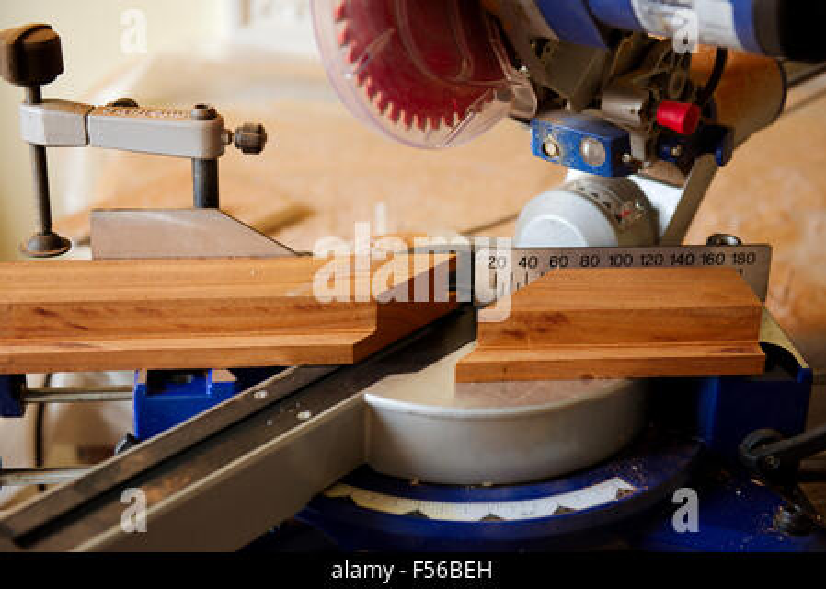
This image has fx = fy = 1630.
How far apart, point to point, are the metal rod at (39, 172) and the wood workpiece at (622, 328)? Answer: 37.0cm.
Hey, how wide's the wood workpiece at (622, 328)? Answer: 6.5cm.
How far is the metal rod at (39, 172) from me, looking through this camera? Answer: 100.5cm.
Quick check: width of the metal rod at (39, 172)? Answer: 0.9cm.
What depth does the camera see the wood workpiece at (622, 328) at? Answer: 98.4cm.
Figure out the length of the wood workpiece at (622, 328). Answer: 18.2cm.
